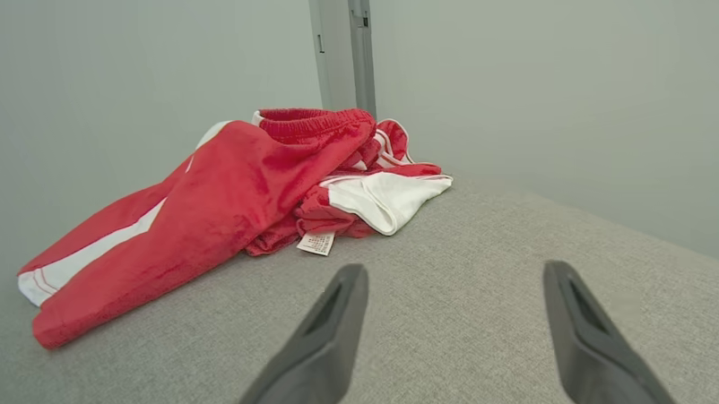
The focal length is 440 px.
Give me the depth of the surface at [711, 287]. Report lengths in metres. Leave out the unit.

0.292

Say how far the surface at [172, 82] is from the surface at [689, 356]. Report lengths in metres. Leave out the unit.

0.820

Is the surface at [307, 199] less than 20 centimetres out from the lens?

Nope

